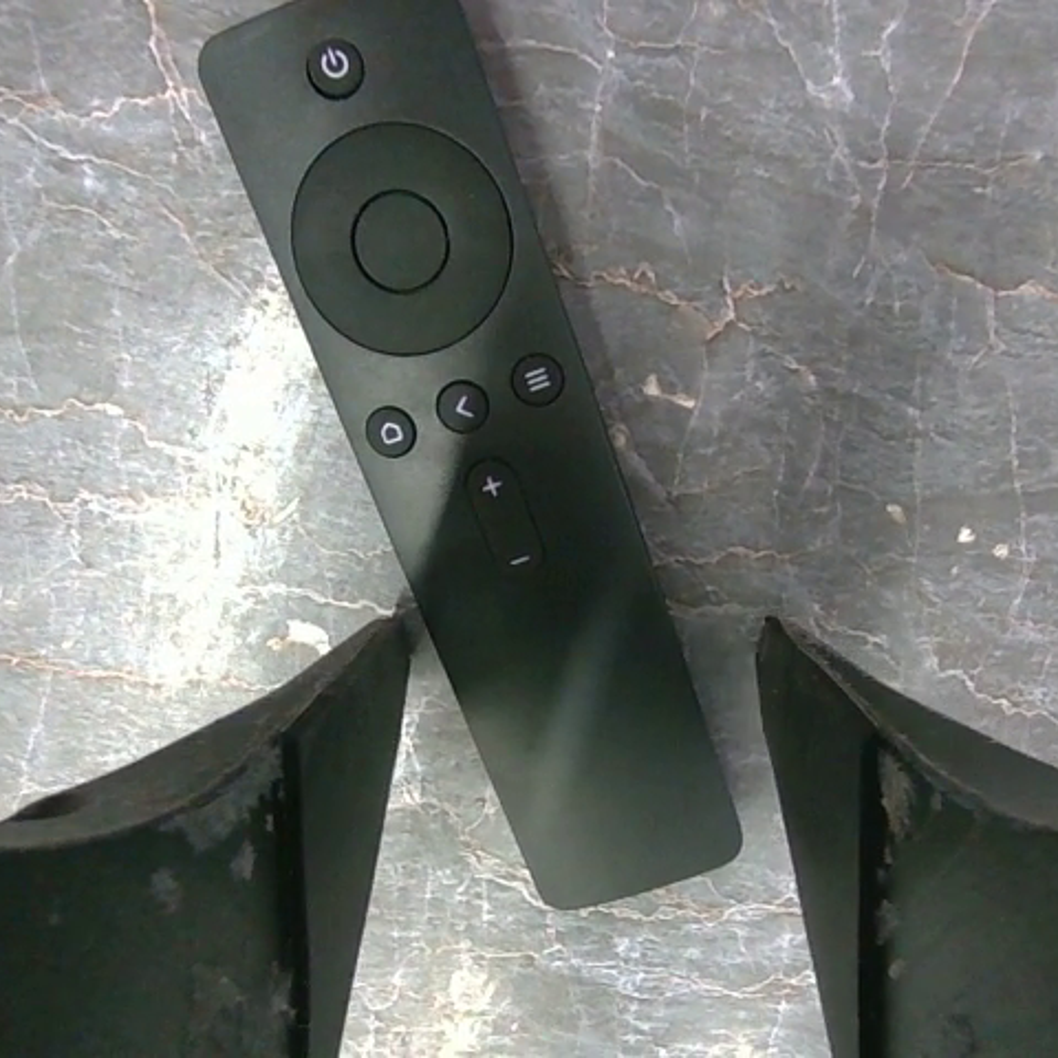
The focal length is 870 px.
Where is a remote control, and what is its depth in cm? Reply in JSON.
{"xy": [358, 111], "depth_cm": 12.1}
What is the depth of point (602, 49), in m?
0.130
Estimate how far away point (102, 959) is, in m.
0.058
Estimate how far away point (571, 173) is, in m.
0.134
